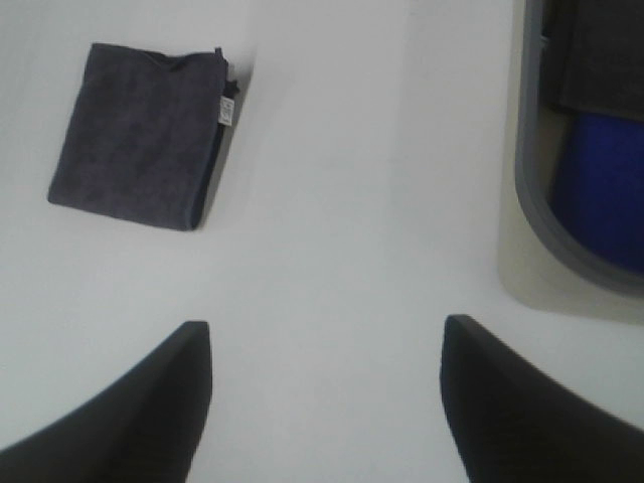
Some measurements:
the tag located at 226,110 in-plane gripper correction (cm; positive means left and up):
[8.1, 0.4]
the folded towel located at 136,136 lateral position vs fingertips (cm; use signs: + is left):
16.7
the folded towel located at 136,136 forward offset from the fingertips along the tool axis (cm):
37.6
